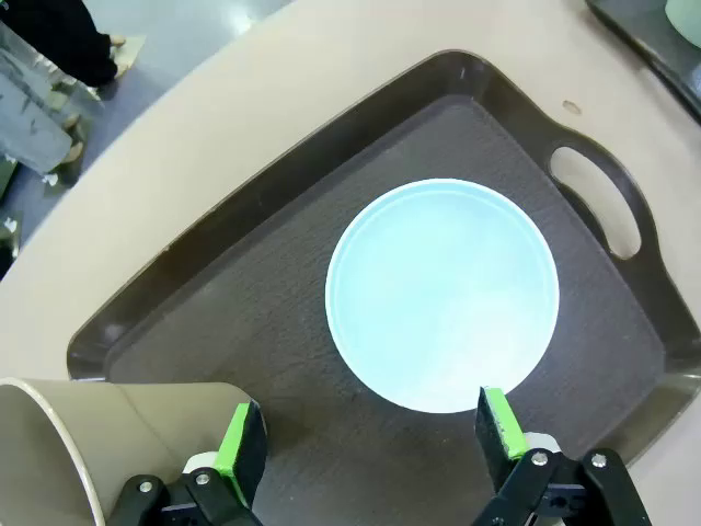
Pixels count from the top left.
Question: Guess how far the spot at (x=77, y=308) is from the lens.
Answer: Approximately 29.1cm

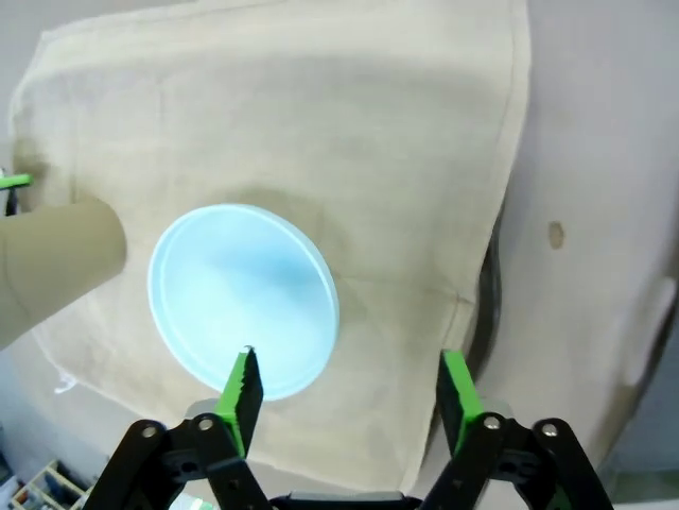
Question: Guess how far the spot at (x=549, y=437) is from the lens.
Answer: Approximately 8.8cm

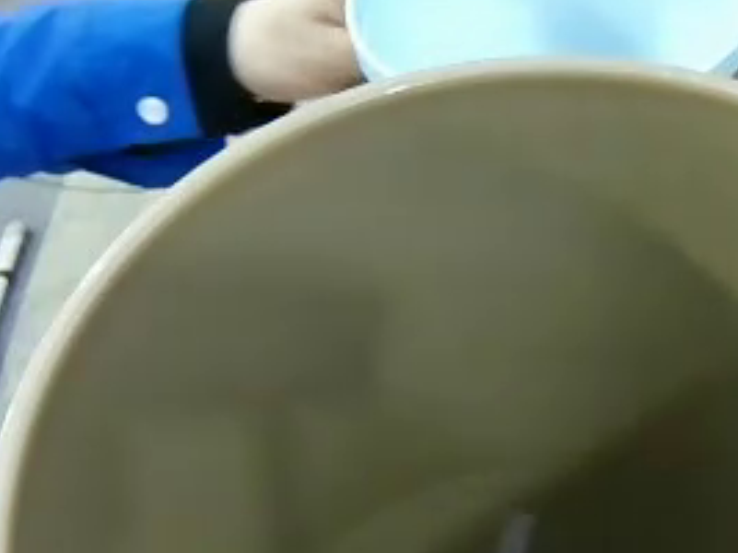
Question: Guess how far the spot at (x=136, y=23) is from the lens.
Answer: Approximately 47.6cm

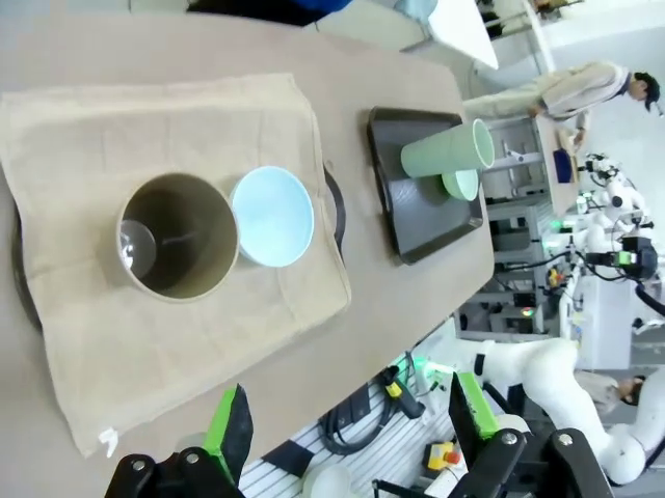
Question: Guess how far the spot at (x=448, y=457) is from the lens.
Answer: Approximately 94.8cm

